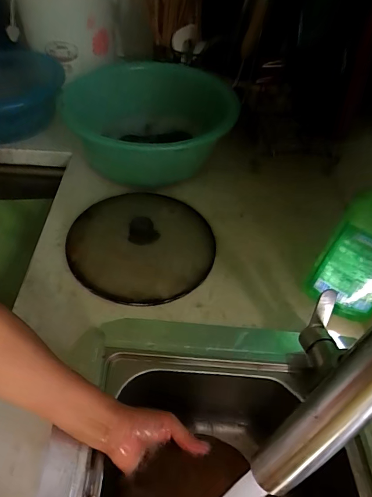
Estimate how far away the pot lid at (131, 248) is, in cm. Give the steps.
Opposite edges: (64, 247), (216, 246)
Actual size: about 26.3 cm
Size in the image = sqrt((216 - 64)^2 + (247 - 246)^2) = 152 px
Focal length: about 350 px
Distance from the camera = focal length * actual size / size in the image = 350 * 26.3 / 152 = 60.6 cm
